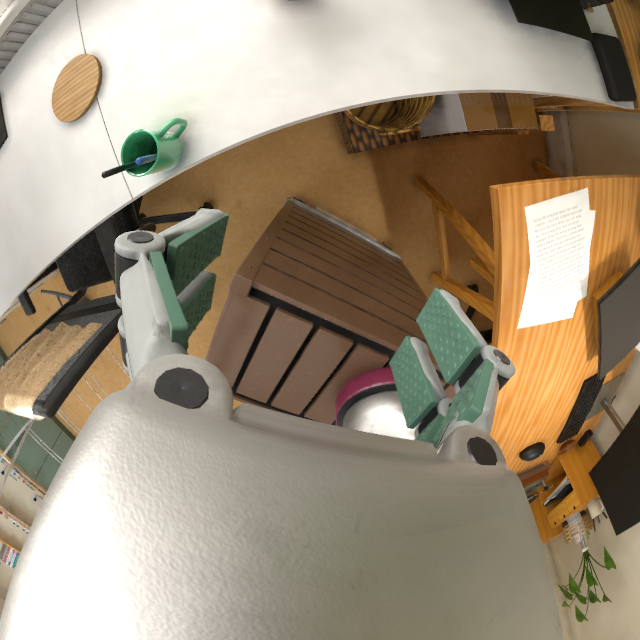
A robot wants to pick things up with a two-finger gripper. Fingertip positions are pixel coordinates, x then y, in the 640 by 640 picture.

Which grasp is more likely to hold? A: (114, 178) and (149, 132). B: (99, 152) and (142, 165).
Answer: A

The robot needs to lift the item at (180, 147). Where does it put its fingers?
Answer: [[115, 130], [124, 186]]

